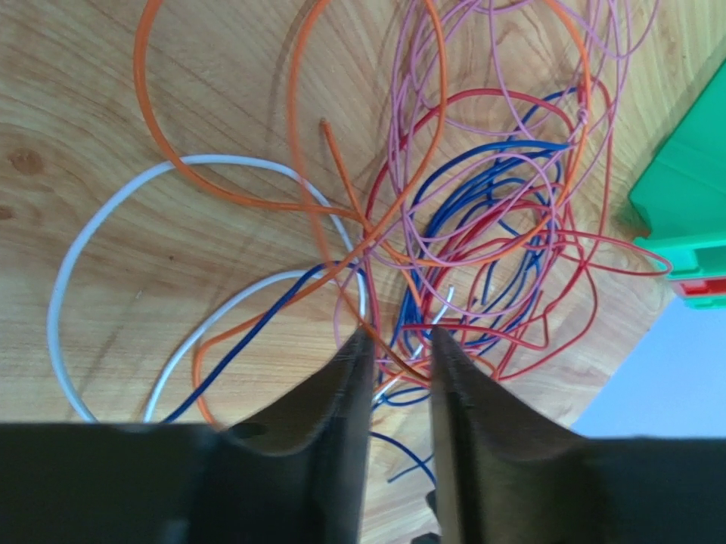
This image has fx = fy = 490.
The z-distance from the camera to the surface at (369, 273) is 0.17 m.
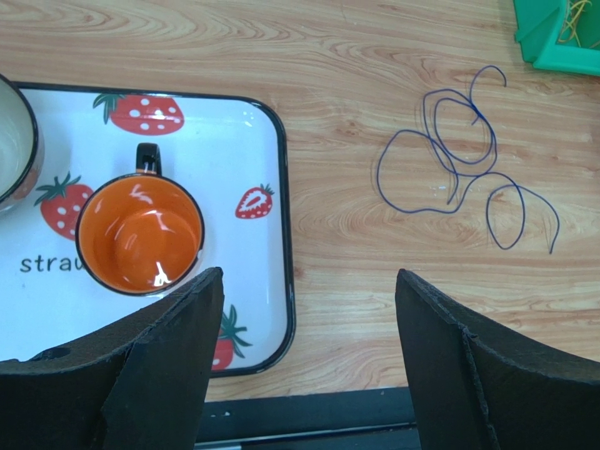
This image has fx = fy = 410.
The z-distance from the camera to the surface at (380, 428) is 0.39 m.
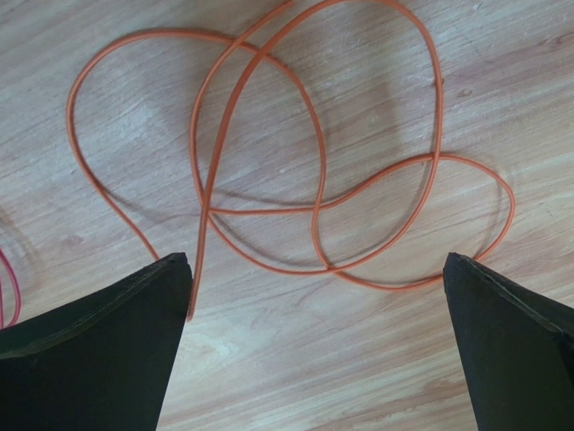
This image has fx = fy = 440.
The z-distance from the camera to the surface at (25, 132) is 0.17 m.
